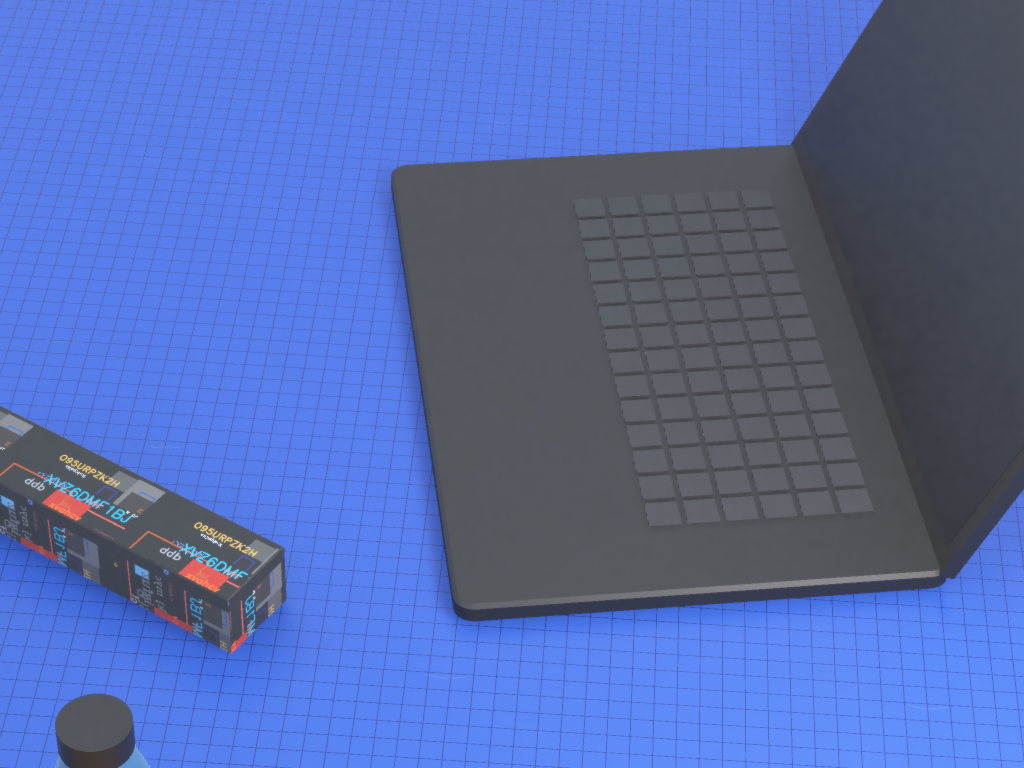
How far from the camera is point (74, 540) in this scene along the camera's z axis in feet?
4.015

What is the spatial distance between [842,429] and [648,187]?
22.2 cm

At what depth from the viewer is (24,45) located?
1.577 metres

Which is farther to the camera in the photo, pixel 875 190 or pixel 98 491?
pixel 875 190

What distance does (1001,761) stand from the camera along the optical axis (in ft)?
3.822

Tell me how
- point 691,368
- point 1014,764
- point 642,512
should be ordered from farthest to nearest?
point 691,368
point 642,512
point 1014,764

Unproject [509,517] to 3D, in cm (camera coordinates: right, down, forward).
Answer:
(-0.1, 6.5, 125.9)

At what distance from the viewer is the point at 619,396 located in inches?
52.22

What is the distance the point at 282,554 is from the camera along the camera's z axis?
120.7cm

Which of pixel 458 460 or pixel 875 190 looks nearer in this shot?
pixel 458 460

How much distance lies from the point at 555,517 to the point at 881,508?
0.525ft

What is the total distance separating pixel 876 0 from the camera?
64.53 inches

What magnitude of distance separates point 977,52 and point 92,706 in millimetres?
594

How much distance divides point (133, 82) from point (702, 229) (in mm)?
363

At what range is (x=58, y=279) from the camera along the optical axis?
1.407m

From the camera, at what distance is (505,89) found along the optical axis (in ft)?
5.099

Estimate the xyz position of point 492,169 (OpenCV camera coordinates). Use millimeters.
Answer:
(-11, -122, 1473)
